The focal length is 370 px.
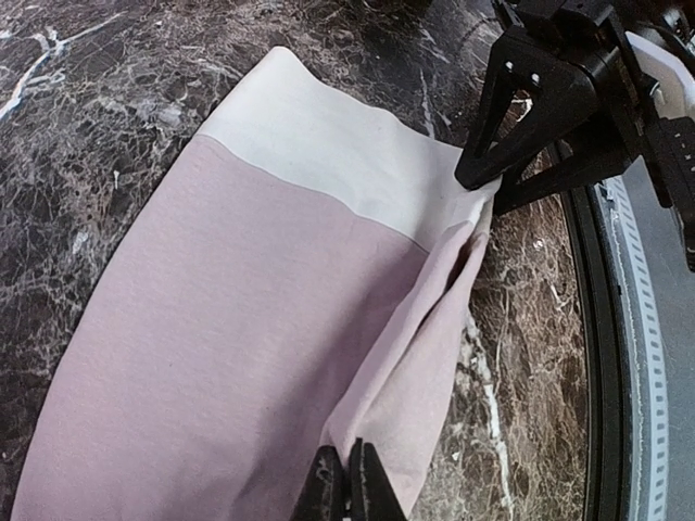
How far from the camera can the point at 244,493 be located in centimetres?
9.9

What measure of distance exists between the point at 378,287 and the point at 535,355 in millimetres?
95

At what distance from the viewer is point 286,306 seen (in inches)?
5.05

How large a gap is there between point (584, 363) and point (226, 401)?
19.4 centimetres

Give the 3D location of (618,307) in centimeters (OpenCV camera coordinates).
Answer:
(20.0, 3.3, 21.3)

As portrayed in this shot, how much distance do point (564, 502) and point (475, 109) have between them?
9.82 inches

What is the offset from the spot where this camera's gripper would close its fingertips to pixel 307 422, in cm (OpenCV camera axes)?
(-1.3, -0.1, 2.2)

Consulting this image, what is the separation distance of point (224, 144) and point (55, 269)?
0.270 ft

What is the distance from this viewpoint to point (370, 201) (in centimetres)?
16.1

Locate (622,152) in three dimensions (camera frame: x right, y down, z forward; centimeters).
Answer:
(13.3, -5.1, 13.4)

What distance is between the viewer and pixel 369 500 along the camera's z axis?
0.063m

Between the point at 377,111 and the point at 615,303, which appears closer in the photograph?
the point at 377,111

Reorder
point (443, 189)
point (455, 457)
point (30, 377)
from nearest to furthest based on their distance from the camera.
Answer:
point (30, 377), point (455, 457), point (443, 189)

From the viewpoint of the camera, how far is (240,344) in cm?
11.8

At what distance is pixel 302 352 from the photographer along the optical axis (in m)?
0.124

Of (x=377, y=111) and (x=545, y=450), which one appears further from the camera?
(x=377, y=111)

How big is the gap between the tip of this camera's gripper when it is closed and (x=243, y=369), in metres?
0.044

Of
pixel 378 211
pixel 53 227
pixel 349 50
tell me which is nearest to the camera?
pixel 53 227

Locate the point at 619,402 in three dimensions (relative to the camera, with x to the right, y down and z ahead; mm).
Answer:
(181, 90, 181)

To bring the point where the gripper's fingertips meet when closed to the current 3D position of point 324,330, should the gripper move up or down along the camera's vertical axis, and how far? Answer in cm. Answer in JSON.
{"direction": "up", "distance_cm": 3.0}

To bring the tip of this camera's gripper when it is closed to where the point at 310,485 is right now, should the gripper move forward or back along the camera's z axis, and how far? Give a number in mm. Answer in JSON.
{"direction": "back", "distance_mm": 23}

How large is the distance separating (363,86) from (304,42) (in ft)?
0.150

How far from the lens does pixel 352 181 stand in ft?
0.529

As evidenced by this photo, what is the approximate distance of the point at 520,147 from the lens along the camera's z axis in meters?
0.142

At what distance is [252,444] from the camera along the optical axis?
10.6 centimetres

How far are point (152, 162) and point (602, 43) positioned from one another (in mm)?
188

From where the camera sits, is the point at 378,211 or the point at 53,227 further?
the point at 378,211
